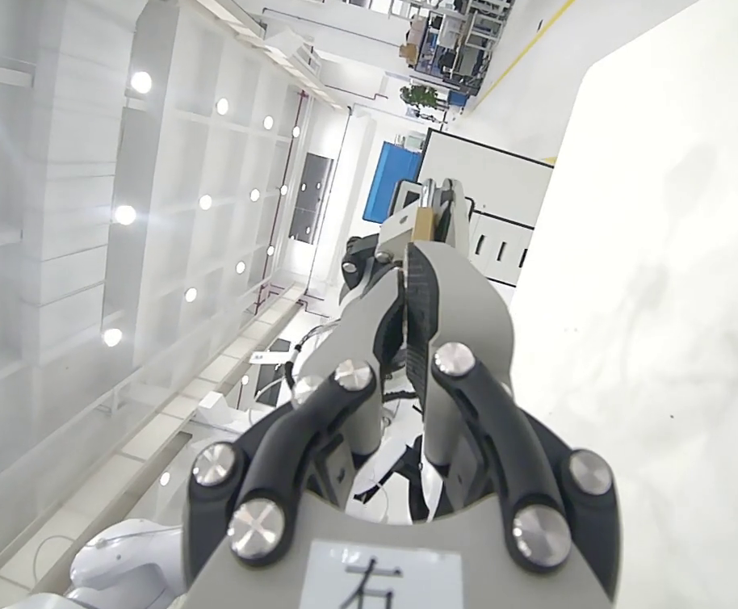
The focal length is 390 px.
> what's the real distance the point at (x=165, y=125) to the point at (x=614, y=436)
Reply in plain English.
Looks like 17.1 feet.
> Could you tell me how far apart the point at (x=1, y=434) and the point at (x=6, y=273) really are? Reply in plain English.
Just about 5.3 feet.
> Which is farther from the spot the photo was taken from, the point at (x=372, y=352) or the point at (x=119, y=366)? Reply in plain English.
My answer is the point at (x=119, y=366).
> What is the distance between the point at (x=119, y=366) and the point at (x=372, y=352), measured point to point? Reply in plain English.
Around 18.8 feet, point to point.
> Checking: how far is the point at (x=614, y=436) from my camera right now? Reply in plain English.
Depth: 1.1 feet.
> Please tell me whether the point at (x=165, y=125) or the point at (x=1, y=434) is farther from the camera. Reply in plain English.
The point at (x=165, y=125), by depth.
